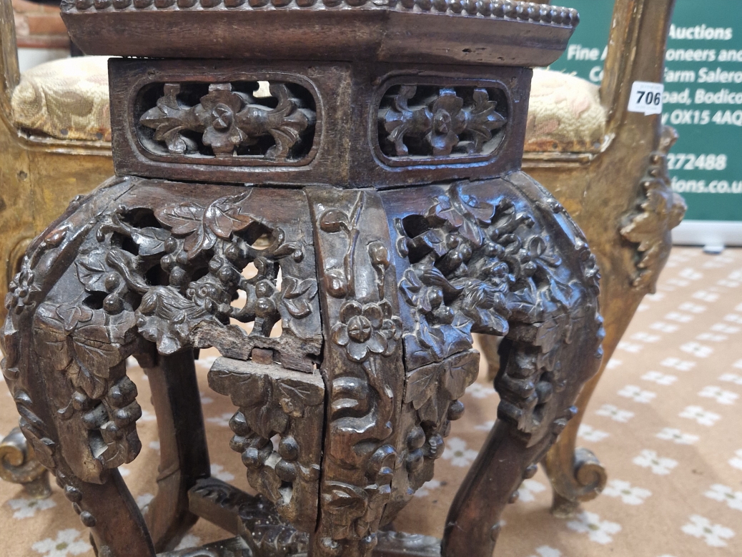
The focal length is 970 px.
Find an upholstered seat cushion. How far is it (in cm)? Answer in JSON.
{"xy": [89, 104], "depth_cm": 87.8}
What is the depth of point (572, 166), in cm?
91.4
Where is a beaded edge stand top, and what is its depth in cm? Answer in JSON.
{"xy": [318, 23], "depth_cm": 52.8}
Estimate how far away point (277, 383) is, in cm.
54.9
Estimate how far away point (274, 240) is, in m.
0.570
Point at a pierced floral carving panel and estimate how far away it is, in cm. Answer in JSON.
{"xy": [227, 120], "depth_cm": 57.9}
